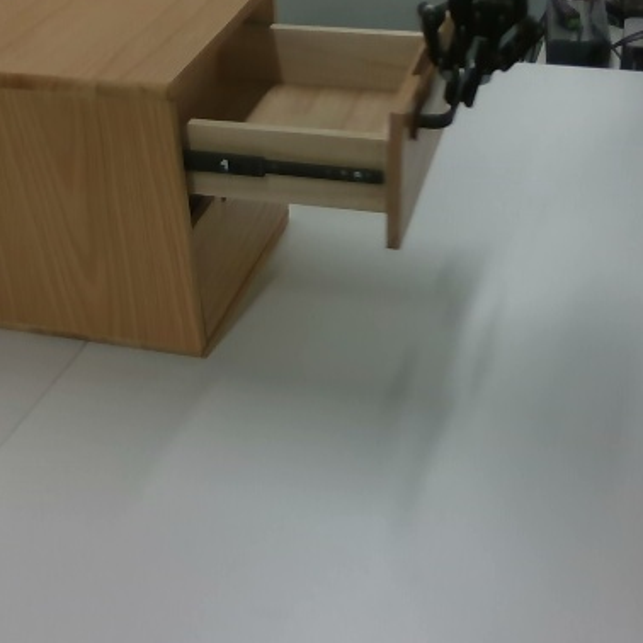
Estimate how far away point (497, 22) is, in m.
1.036
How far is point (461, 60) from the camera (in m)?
1.065
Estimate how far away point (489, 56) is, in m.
1.066
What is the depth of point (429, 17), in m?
1.031
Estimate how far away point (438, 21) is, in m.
1.040
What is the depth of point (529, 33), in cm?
105.6
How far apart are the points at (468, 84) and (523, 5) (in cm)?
9.9
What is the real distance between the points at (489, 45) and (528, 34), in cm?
4.3
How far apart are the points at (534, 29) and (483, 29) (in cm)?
5.3
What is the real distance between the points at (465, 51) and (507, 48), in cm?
5.8
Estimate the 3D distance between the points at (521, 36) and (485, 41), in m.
0.039
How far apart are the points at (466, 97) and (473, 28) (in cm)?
8.5
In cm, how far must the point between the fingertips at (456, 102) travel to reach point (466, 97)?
1.2
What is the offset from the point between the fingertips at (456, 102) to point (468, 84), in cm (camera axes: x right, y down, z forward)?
1.1, -1.8, -0.7
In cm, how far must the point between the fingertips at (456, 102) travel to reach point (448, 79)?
3.5
